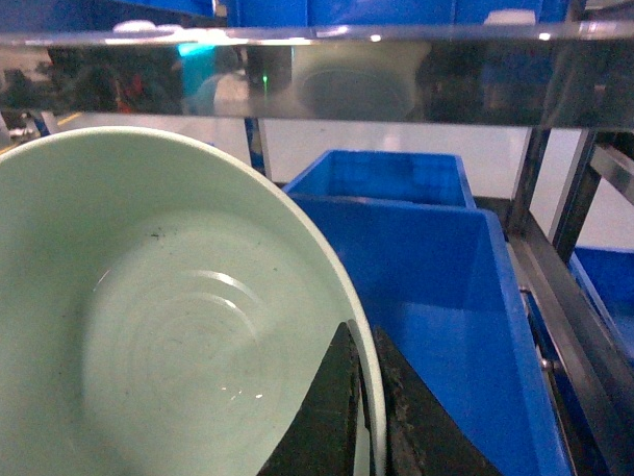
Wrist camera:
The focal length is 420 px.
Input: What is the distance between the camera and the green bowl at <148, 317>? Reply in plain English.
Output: Looks like 12.4 centimeters.
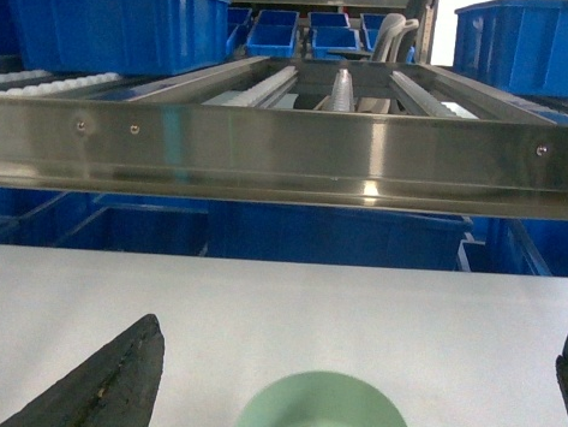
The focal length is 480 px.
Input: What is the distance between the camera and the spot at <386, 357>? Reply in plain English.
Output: Looks like 42.6 centimeters.
